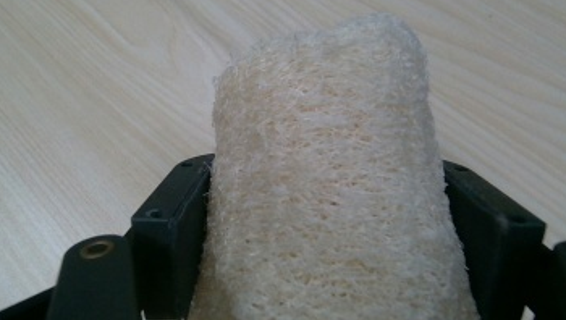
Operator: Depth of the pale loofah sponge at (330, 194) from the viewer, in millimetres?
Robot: It's roughly 70 millimetres from the lens.
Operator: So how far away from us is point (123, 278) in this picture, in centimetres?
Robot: 5.8 centimetres, roughly.
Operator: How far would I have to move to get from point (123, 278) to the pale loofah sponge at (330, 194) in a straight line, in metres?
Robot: Estimated: 0.040 metres.
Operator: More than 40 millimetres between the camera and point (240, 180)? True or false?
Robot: true
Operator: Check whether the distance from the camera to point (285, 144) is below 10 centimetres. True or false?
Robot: true
